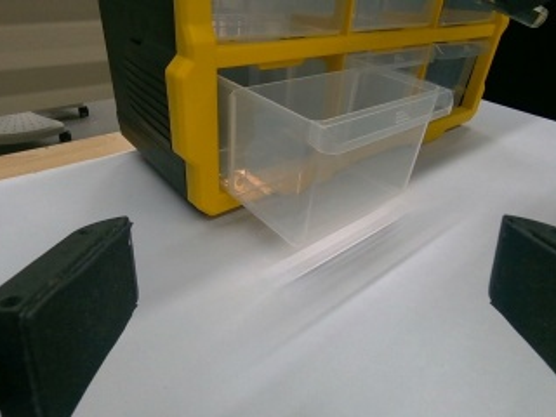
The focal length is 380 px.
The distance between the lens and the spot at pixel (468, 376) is 190 mm.
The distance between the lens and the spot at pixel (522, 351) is 205 mm.
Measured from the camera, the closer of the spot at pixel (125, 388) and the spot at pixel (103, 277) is the spot at pixel (103, 277).
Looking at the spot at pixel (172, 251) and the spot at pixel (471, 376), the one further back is the spot at pixel (172, 251).
